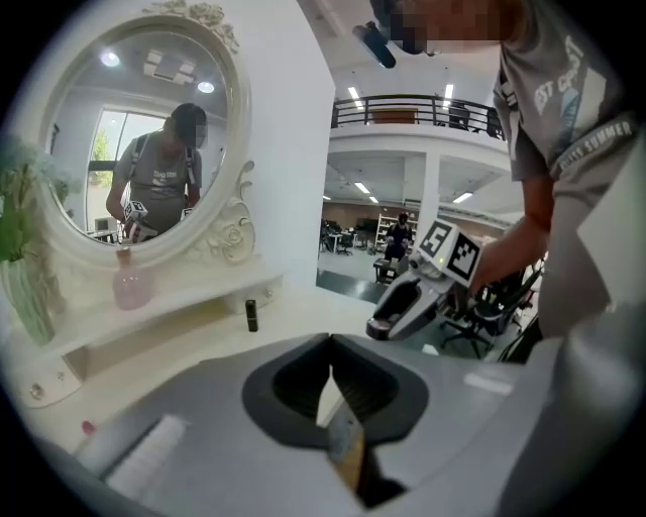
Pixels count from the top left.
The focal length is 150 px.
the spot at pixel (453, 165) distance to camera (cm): 189.1
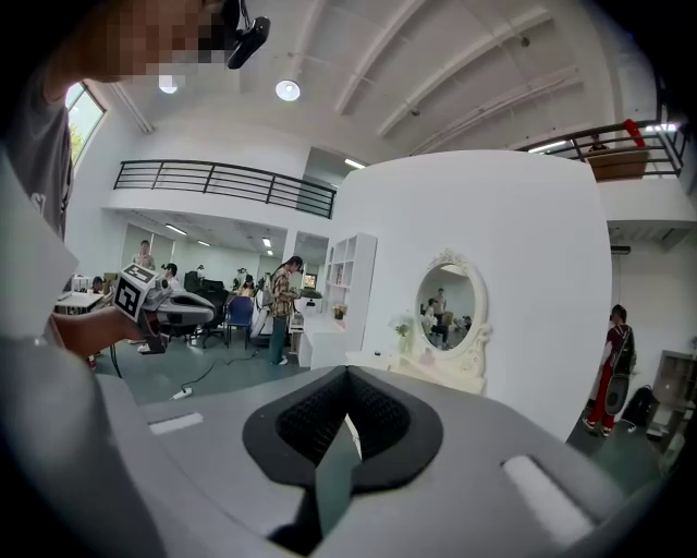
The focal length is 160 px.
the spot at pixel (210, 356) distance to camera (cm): 185.2
